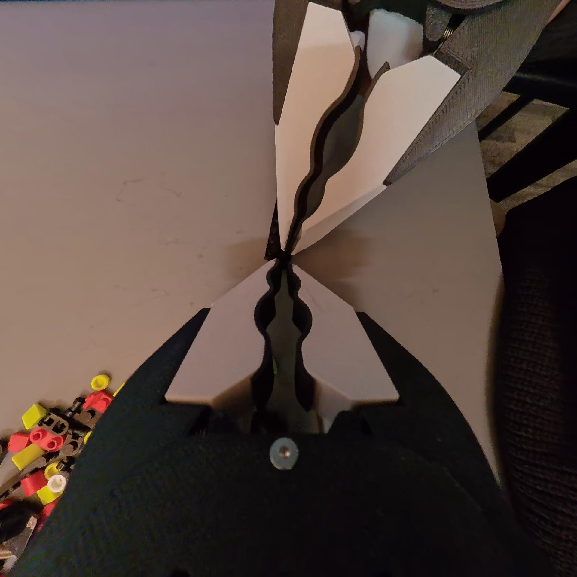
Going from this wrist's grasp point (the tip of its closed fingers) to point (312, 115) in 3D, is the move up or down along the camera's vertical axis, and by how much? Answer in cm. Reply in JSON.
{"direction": "up", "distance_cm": 6.1}

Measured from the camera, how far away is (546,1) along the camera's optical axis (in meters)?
0.071

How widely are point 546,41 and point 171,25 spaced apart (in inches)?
10.06

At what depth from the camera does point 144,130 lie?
0.515 feet

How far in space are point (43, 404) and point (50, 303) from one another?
5.2 centimetres

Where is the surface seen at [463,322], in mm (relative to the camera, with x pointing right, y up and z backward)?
(128, -25, -177)

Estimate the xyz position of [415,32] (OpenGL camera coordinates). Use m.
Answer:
(0.050, 0.101, -0.096)

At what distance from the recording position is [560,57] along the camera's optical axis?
0.171 metres

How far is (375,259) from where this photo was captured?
0.566ft

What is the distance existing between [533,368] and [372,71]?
0.194 metres

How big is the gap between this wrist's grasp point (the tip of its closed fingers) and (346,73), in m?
0.093

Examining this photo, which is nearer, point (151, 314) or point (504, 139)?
point (151, 314)

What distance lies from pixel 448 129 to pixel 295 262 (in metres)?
0.099

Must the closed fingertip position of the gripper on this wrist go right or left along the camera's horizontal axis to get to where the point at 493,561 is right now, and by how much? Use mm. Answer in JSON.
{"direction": "right", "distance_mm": 32}

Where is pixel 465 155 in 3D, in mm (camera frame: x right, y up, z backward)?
(148, 111, -202)

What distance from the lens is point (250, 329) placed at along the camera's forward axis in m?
0.086

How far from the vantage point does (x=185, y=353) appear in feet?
0.254

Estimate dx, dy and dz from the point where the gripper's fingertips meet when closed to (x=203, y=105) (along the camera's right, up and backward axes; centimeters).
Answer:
(-5.8, 11.2, -1.4)

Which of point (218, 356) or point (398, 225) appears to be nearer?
point (218, 356)

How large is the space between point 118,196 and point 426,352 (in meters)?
0.224

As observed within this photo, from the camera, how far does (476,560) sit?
38 millimetres

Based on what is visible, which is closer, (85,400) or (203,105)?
(85,400)

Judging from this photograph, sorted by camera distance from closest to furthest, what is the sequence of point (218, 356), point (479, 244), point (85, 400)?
1. point (218, 356)
2. point (85, 400)
3. point (479, 244)

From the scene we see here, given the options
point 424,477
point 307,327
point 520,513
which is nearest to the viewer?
point 424,477

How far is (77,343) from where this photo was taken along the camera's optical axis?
132mm

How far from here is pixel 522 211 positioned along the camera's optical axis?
22.0 centimetres

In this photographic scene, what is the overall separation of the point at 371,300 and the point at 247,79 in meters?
0.183
